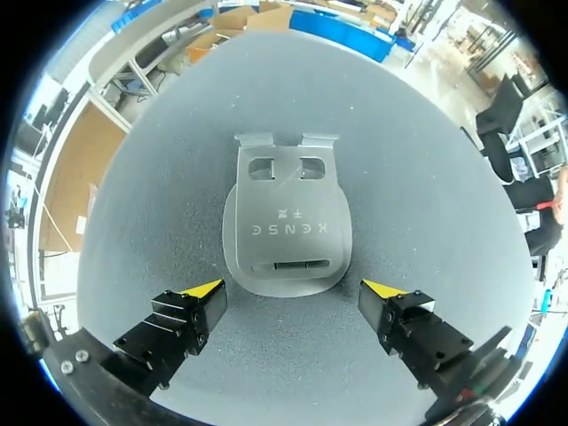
Teleop here, how wide is the grey metal phone stand located at [284, 231] so I can set the jaws?
(A) 9 centimeters
(B) 4 centimeters
(A)
